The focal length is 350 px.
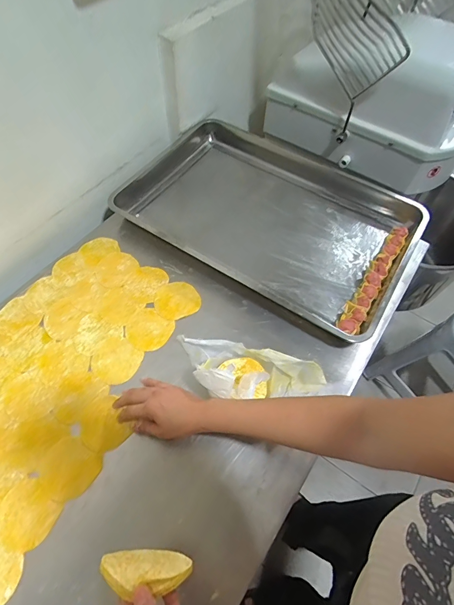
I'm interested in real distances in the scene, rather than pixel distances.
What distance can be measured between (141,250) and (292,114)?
0.575 m

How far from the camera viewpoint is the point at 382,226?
2.519 feet

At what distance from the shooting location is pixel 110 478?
0.500m

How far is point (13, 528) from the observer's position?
467 mm

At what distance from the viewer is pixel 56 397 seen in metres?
0.557

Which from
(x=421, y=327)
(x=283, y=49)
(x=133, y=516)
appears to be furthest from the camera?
(x=421, y=327)

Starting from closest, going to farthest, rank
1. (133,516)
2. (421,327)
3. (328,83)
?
(133,516), (328,83), (421,327)

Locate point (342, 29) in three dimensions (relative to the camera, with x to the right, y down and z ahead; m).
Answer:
(0.239, -0.564, 0.715)

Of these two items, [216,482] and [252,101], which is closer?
[216,482]

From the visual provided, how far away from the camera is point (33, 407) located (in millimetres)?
547

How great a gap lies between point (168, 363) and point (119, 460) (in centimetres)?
16.5

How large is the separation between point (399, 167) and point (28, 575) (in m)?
1.063

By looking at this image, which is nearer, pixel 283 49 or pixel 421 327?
pixel 283 49

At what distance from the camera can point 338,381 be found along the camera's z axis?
23.28 inches

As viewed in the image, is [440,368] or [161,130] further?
[440,368]

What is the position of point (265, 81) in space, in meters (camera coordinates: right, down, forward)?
(0.117, -0.676, 1.061)

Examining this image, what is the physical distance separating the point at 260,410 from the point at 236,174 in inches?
24.55

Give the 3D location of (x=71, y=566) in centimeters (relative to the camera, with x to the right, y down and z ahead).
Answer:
(-20.2, 34.3, 45.0)

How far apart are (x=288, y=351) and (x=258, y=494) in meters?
0.236

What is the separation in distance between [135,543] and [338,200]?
0.761 metres

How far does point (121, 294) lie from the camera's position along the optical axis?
66.1 cm

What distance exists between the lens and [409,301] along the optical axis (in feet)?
4.602

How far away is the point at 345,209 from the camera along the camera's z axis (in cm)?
79.6
